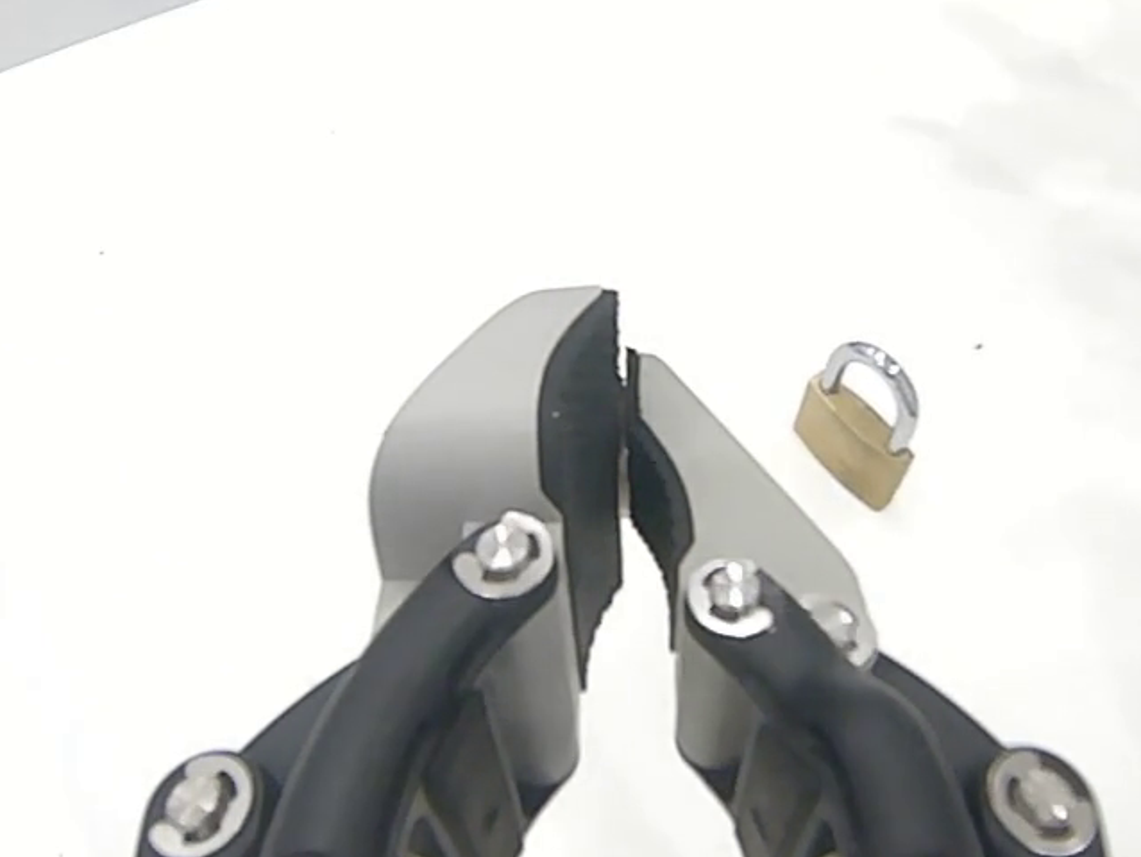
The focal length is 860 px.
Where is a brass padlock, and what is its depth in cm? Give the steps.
Position in the image: (857, 435)
Endpoints: (813, 378), (912, 457)
Size in pixels = √((912 − 813)² + (457 − 378)²) = 127 px
Actual size ≈ 4.2 cm
Distance = focal length × actual size / size in pixels = 860 × 4.2 / 127 = 28.4 cm
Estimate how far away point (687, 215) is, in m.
0.394
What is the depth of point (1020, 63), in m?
0.474
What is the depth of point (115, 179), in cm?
39.4
